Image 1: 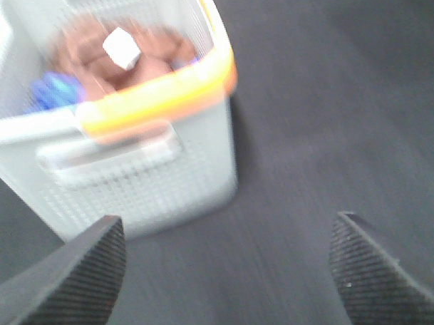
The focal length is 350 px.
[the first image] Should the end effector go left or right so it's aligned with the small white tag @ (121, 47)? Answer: left
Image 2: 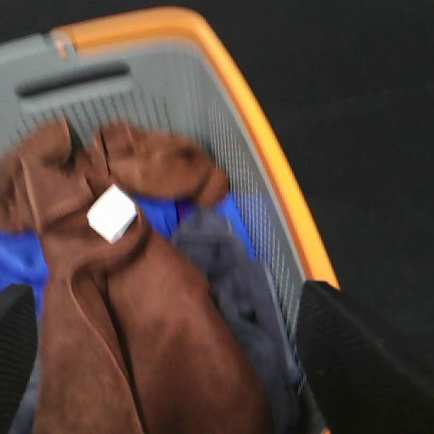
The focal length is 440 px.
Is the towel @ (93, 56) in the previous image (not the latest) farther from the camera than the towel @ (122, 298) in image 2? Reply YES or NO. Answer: YES
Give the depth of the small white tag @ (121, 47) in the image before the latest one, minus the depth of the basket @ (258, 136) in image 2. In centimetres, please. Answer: 17.3
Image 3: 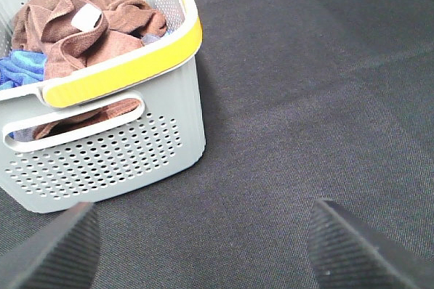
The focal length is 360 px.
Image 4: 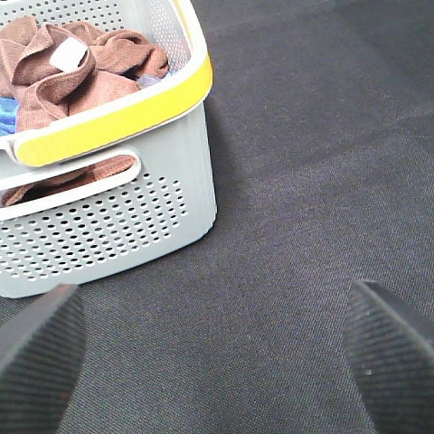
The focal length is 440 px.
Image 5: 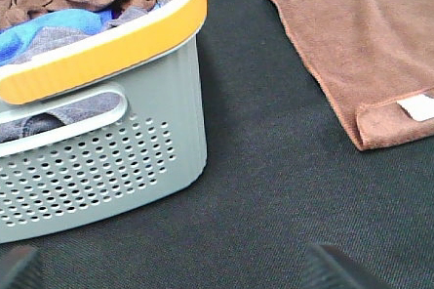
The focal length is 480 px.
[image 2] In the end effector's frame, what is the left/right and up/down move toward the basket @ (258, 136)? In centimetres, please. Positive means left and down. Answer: (-6.1, -0.9)
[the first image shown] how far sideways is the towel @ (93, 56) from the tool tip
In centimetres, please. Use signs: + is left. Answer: 17.3
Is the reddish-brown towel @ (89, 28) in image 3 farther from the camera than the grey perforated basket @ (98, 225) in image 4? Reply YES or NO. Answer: YES
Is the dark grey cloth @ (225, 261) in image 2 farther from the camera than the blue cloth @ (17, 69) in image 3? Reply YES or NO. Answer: NO
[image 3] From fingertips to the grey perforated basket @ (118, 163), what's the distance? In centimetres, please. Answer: 27.5
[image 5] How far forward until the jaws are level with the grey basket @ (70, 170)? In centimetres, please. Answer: 23.7
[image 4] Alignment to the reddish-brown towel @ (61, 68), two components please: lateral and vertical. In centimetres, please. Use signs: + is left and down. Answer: (14.8, -3.3)
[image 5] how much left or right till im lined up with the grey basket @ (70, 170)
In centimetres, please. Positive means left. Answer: 7.3
